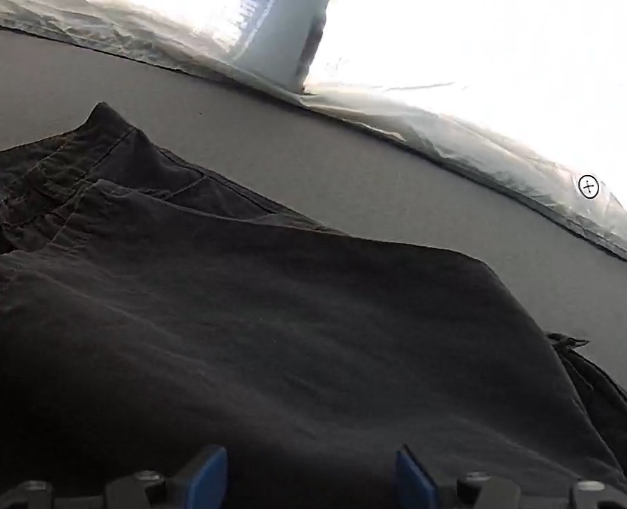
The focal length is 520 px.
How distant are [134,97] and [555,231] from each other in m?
0.48

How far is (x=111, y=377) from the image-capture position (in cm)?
15.8

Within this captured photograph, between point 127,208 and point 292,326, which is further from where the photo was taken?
point 127,208

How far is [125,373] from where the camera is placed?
6.26 inches

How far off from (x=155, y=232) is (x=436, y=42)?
1.182 feet

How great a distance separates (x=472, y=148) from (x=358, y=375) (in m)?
0.41

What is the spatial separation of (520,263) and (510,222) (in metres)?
0.07

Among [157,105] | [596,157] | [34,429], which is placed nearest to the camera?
[34,429]

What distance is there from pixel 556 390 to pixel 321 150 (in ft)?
1.11

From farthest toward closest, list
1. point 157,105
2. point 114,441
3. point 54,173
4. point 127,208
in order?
point 157,105 → point 54,173 → point 127,208 → point 114,441

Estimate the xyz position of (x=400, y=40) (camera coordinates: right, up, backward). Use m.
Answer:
(0.089, 0.226, -0.508)

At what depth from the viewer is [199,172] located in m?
0.40

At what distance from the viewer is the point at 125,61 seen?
548 millimetres

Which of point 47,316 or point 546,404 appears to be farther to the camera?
point 546,404

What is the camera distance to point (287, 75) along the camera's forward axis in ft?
1.83

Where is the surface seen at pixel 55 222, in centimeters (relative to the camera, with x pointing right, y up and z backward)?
(-17.2, 2.5, -31.8)

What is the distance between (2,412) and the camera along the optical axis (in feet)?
0.68

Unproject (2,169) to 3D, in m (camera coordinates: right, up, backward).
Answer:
(-0.231, 0.071, -0.337)

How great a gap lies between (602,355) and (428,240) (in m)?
0.20

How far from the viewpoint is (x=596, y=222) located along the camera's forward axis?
1.901ft

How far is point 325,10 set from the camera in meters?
0.50

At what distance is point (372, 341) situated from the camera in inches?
10.33
